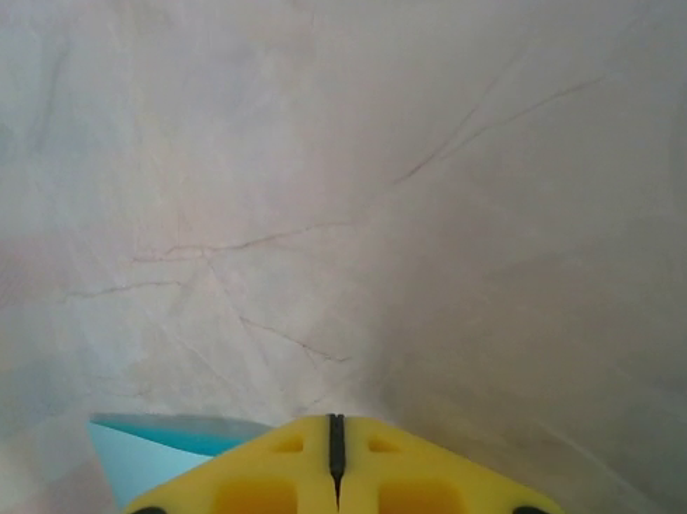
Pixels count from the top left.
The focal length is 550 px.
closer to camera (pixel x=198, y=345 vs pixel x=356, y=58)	pixel x=356, y=58
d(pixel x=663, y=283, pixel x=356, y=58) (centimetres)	5.2
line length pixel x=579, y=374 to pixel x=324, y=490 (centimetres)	3.7
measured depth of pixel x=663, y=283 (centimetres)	6.6
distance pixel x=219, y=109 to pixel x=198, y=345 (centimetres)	5.7
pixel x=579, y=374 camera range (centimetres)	7.6
